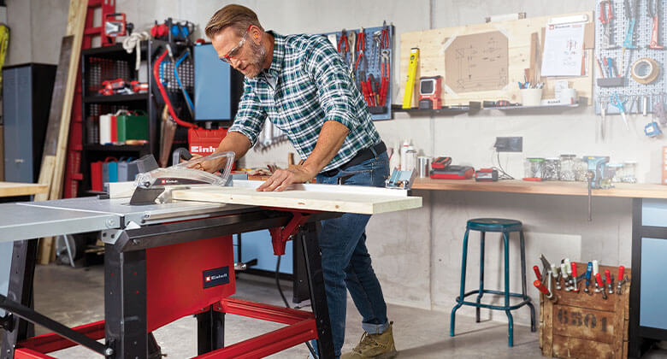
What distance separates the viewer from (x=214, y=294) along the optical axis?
6.40 ft

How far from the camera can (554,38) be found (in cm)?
345

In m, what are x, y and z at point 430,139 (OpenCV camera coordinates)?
(0.62, -0.25, 3.90)

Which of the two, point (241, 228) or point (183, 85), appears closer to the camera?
point (241, 228)

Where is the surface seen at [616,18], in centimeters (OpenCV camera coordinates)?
(151, -86, 329)

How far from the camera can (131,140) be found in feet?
16.3

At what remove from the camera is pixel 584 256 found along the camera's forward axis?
11.3ft

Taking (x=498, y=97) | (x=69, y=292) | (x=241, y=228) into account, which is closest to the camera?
(x=241, y=228)

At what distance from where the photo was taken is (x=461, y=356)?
120 inches

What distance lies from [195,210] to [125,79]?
4186mm

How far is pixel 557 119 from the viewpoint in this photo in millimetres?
3484

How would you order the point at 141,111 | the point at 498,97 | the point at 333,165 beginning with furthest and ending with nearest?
the point at 141,111, the point at 498,97, the point at 333,165

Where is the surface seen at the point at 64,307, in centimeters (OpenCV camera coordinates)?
(-173, 82, 395)

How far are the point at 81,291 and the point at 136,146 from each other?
120 centimetres

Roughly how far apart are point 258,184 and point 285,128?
12.4 inches

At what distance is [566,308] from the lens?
3.00 meters

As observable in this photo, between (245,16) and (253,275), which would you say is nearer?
(245,16)

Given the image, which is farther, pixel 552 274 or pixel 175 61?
pixel 175 61

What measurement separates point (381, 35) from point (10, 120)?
13.0 feet

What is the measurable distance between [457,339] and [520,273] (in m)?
0.63

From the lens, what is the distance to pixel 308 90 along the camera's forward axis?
2.30 metres

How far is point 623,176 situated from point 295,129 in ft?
6.31

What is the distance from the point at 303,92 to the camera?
2307 millimetres
